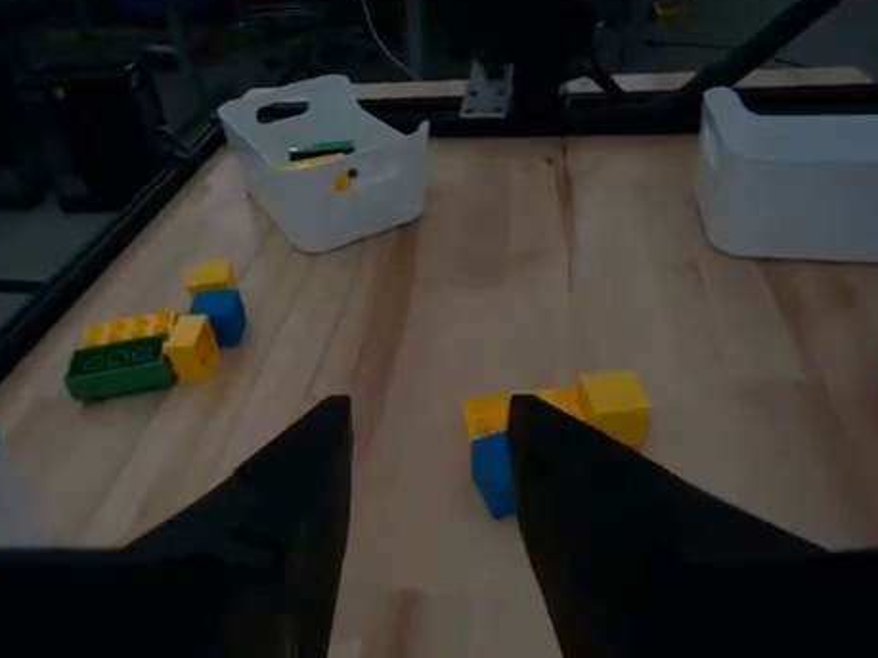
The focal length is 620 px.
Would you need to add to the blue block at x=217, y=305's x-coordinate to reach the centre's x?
Yes.
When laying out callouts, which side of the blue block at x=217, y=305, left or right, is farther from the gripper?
Left.
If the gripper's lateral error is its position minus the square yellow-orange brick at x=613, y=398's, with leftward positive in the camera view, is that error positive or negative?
Positive.
